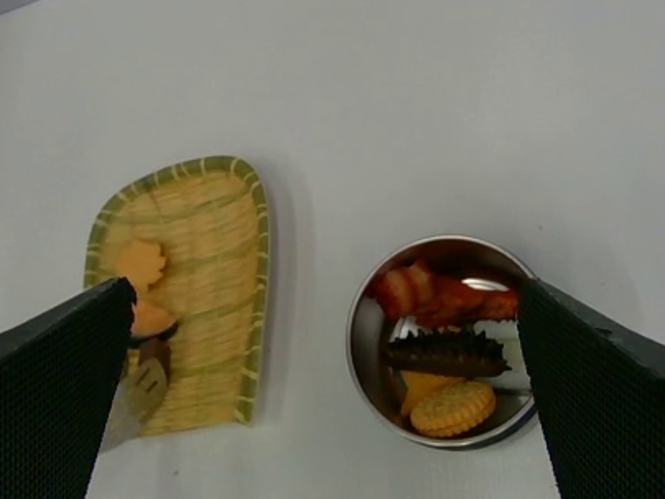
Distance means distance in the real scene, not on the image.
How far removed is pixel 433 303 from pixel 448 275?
0.080 ft

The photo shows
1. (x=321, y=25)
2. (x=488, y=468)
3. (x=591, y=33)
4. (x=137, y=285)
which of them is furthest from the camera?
(x=321, y=25)

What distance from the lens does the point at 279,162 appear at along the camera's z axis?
0.53 metres

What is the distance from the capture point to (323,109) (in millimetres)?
530

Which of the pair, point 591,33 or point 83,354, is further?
point 591,33

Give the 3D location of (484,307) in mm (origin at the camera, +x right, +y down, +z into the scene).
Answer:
(94, 35, 400)

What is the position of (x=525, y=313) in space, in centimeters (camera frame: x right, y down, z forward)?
(4.3, 1.4, 14.5)

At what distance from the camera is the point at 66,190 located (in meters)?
0.62

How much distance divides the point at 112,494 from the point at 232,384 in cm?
13.6

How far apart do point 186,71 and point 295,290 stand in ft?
0.86

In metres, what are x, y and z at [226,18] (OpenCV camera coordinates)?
(-0.104, -0.225, 0.613)

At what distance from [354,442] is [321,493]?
38 mm

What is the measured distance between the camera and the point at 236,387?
44.4 centimetres

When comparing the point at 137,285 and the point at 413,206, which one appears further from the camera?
the point at 137,285

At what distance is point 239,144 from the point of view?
55.2 centimetres

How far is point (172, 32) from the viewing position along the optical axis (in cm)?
63.8

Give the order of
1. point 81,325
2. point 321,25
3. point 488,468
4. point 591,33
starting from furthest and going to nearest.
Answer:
point 321,25, point 591,33, point 488,468, point 81,325

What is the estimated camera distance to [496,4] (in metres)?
0.50

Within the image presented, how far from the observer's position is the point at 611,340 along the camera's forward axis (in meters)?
0.11

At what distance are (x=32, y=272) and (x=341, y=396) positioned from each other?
1.094ft

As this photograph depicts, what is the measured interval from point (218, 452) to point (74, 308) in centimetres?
37.1

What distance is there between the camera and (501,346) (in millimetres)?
374

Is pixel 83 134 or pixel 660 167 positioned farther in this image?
pixel 83 134
